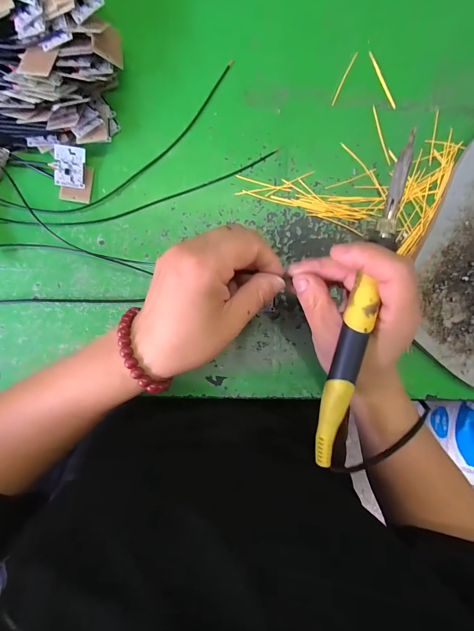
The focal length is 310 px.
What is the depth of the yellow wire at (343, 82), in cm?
29.0
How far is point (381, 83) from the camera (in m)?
0.291
